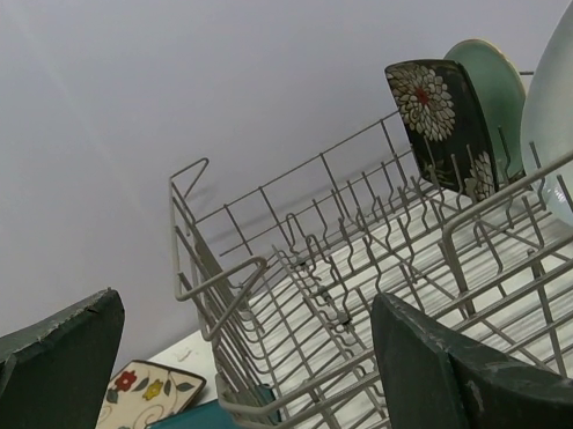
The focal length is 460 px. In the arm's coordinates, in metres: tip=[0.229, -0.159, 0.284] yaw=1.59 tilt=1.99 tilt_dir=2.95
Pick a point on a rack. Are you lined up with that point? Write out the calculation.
Rack: pixel (502, 275)
Going straight down, the gripper lands: below the picture
Offset right in the picture ≈ 0.119 m
Offset up in the picture ≈ 0.133 m
Picture right, in the arm's axes = (cos(yaw), sin(yaw)) = (cos(1.59), sin(1.59)) = (-0.019, 1.000)
Picture up, in the arm's axes = (-sin(yaw), cos(yaw)) = (-1.000, -0.019)
Move = offset right · picture right + offset up · picture up = 0.119 · (-0.019, 1.000) + 0.133 · (-1.000, -0.019) = (-0.135, 0.116) m
Goal = tip + move = (0.229, -0.159) + (-0.135, 0.116) = (0.094, -0.043) m
Length of the move = √((-0.135)² + 0.116²) = 0.178 m
Lined up (within 0.02 m)? 0.178 ≥ 0.02, so no
